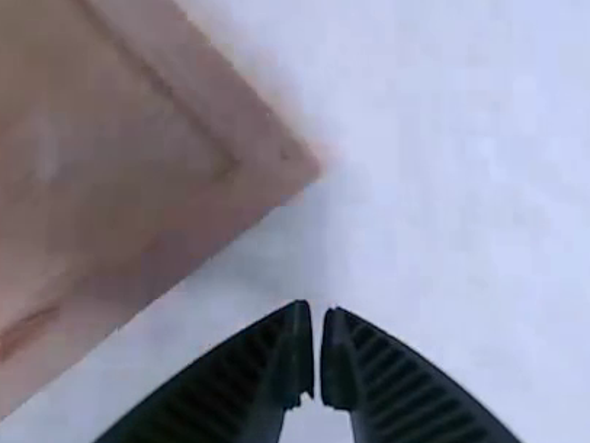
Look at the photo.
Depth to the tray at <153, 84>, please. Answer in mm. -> 113 mm
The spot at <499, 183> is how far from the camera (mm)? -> 116 mm
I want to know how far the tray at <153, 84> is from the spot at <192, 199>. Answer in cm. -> 2.3 cm
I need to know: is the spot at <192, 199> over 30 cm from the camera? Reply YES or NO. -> NO
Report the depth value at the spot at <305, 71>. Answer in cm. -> 11.0 cm
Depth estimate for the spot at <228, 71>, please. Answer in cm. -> 11.1 cm
